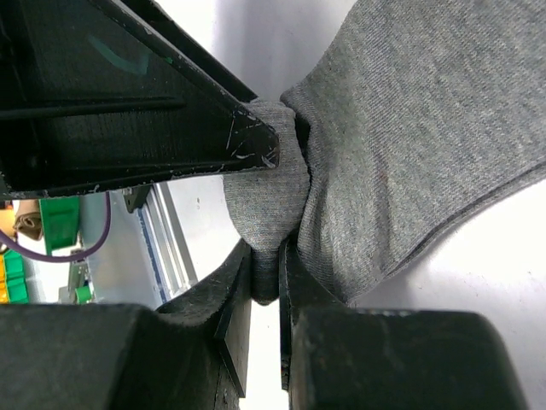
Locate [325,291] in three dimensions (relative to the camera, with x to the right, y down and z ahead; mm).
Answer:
(12, 23, 86)

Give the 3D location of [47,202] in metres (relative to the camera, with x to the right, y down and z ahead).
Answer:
(-0.426, -0.001, 0.608)

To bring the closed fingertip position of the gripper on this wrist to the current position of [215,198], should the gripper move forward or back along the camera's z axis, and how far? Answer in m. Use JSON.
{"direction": "forward", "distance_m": 0.074}

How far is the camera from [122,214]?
42.2 centimetres

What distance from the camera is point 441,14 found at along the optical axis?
0.095 m

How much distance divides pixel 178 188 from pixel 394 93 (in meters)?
0.204

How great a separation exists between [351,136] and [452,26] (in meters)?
0.044

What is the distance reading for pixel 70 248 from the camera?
0.784 meters

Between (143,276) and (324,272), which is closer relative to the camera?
(324,272)

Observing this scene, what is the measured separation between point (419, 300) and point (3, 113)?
0.134m

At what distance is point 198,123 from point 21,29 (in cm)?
5.0

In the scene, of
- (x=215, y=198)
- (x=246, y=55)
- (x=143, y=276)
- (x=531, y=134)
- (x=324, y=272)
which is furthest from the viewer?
(x=143, y=276)

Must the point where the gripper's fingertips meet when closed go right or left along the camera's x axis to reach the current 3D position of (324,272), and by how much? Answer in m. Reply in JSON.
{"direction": "right", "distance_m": 0.022}

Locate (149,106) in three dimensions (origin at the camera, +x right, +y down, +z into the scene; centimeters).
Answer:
(-3.8, -2.8, 9.7)

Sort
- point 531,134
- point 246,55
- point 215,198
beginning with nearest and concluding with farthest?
point 531,134 < point 246,55 < point 215,198

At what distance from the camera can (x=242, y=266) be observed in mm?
108

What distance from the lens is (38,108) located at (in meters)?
0.088

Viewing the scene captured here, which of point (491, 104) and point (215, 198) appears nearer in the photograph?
point (491, 104)

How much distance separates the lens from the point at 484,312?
0.098 metres

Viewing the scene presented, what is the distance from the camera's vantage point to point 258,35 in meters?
0.166

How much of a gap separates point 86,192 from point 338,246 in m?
0.085

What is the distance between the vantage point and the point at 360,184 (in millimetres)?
119

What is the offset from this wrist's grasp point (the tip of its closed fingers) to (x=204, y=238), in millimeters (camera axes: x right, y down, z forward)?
(-50, 7, 96)

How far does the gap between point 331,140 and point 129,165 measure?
0.073m

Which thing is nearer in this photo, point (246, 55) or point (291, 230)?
point (291, 230)

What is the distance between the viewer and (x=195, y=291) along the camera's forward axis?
8.6 cm

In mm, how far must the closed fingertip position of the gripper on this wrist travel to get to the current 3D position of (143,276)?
278
